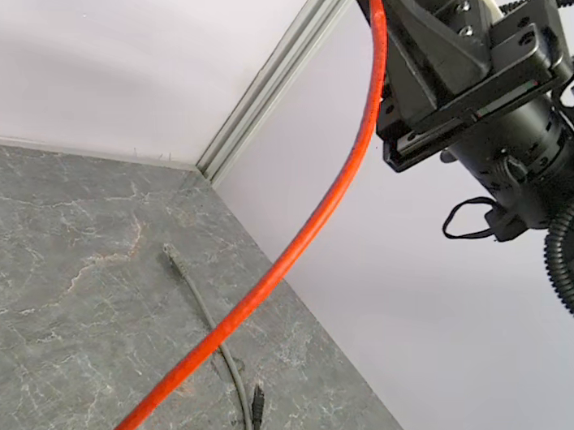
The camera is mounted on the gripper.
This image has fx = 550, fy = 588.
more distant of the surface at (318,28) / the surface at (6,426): The surface at (318,28)
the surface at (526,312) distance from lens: 72 centimetres
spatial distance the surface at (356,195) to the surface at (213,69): 26 centimetres
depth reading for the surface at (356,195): 81 centimetres
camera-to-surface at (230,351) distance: 55 centimetres
